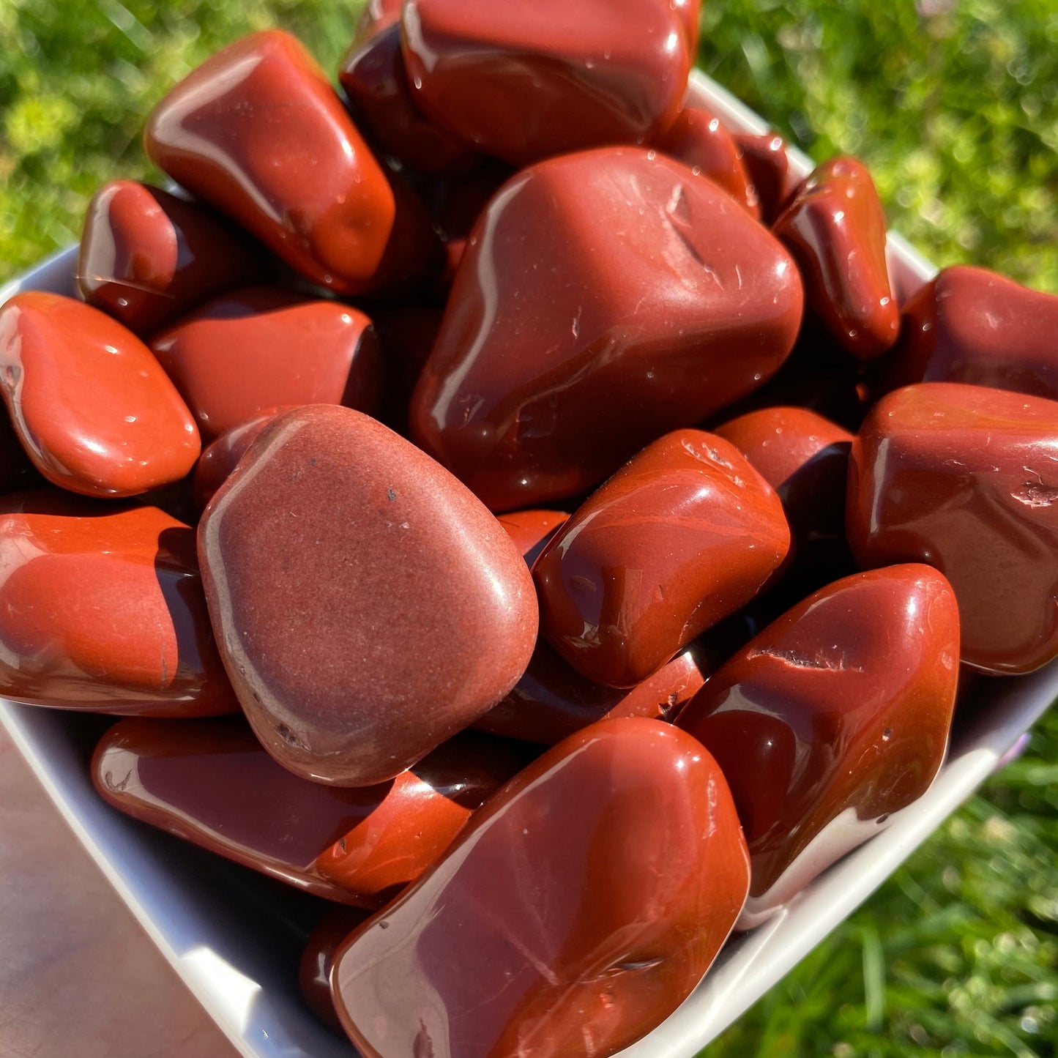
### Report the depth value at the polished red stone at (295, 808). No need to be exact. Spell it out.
twelve centimetres

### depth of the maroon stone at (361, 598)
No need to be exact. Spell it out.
twelve centimetres

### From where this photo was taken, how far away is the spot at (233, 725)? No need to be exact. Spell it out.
thirteen centimetres

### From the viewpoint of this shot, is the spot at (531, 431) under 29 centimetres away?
yes

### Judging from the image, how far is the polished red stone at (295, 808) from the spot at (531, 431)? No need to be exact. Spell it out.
three centimetres

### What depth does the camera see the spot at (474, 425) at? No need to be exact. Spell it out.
thirteen centimetres

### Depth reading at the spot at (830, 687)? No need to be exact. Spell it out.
twelve centimetres

